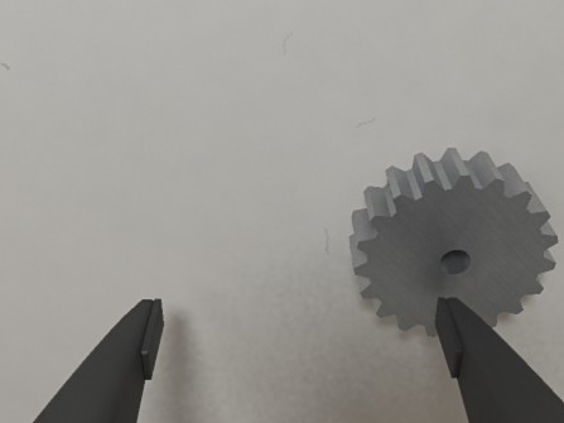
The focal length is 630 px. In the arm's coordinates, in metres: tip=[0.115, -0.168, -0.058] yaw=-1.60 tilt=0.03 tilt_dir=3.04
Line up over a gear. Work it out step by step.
Gear: pixel (443, 224)
Where the gripper would land: (297, 261)
Error right in the picture ≈ 0.035 m
Error up in the picture ≈ 0.023 m
Picture right, in the arm's axes = (cos(yaw), sin(yaw)) = (cos(-1.60), sin(-1.60)) = (-0.029, -1.000)
Picture up, in the arm's axes = (-sin(yaw), cos(yaw)) = (1.000, -0.029)
Move = error right × picture right + error up × picture up = 0.035 × (-0.029, -1.000) + 0.023 × (1.000, -0.029) = (0.022, -0.036) m
Goal = tip + move = (0.115, -0.168) + (0.022, -0.036) = (0.137, -0.204) m
Length of the move = √(0.022² + (-0.036)²) = 0.042 m
Lined up before the move (within 0.02 m)? 0.042 ≥ 0.02, so no
